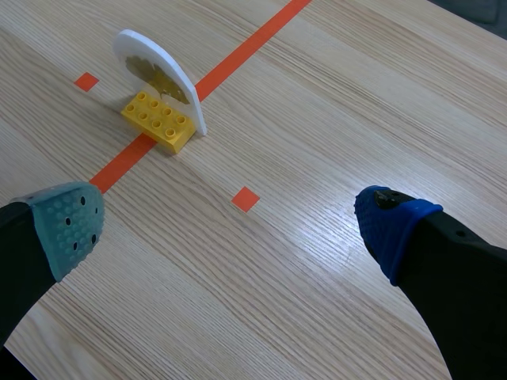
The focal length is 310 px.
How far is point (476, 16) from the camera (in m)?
0.441
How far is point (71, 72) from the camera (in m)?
0.338
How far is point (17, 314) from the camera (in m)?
0.081
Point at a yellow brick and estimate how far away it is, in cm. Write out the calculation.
Position in the image: (169, 127)
Edge pixels: (131, 101), (188, 140)
Span in the image = sqrt((188 - 131)**2 + (140 - 101)**2) = 69 px
True span ~ 6.8 cm
Distance = focal length * true span / span in the image = 310 * 6.8 / 69 = 30.6 cm
